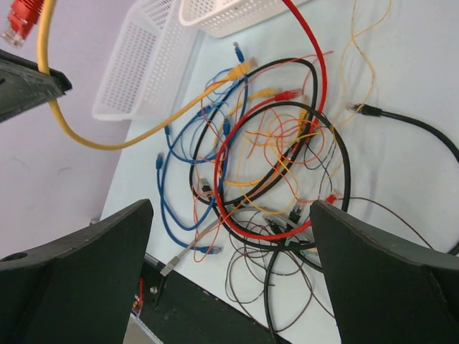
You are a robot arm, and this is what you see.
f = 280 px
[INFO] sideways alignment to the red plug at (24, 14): 0.136m to the left
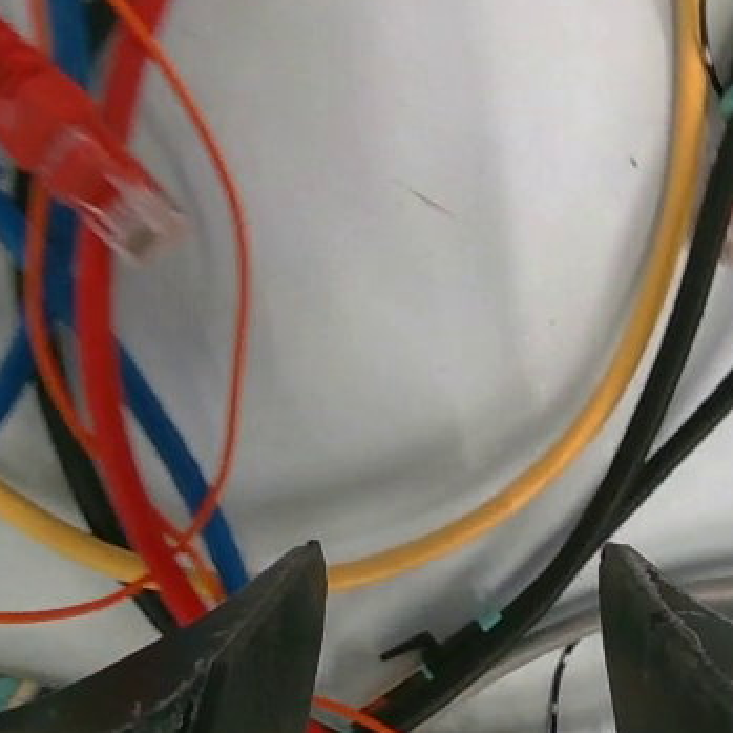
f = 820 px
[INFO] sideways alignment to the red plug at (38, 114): 0.061m to the left
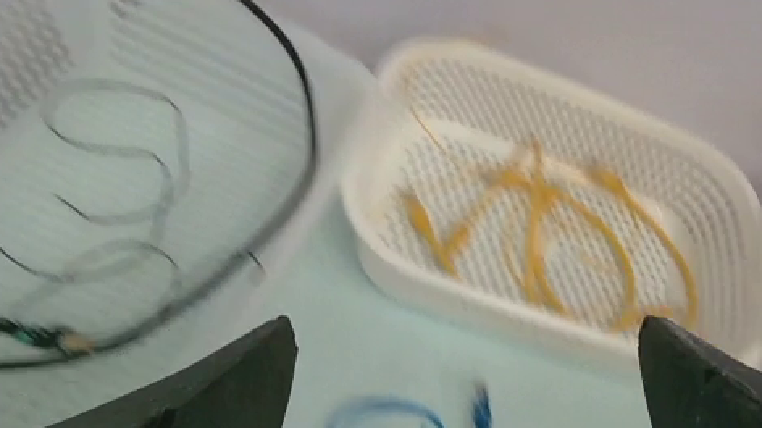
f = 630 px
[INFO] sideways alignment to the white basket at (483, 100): 0.013m to the right
